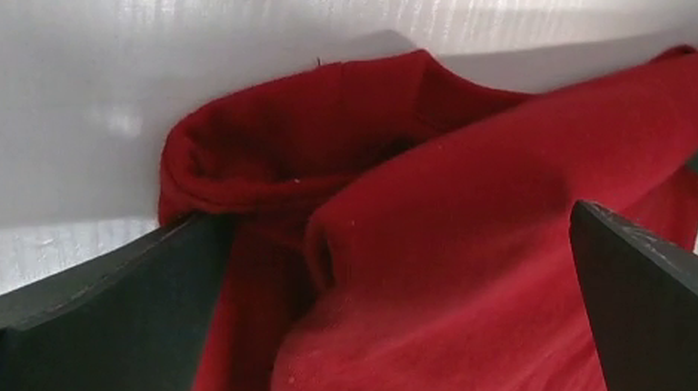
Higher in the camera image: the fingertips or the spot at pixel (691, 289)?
the fingertips
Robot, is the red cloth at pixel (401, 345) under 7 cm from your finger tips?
yes
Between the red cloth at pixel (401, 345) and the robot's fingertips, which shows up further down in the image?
the red cloth at pixel (401, 345)
